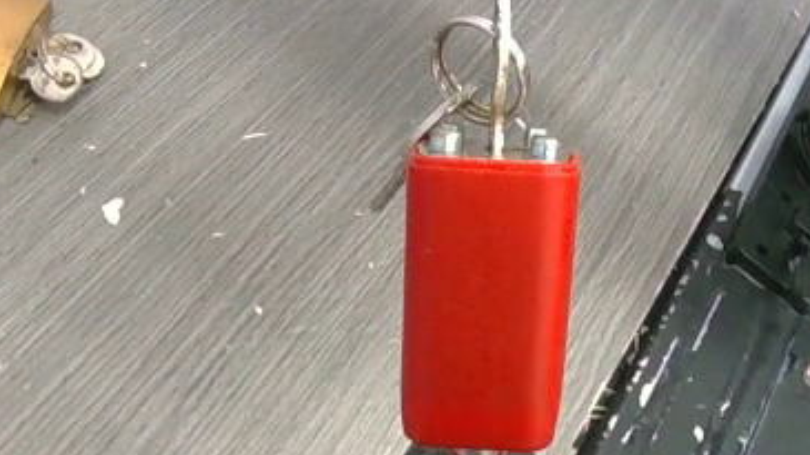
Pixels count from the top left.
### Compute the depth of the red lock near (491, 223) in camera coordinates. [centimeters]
8.6 centimeters

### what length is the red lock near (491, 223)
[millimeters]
30 millimeters

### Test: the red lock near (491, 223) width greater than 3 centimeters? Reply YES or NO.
NO

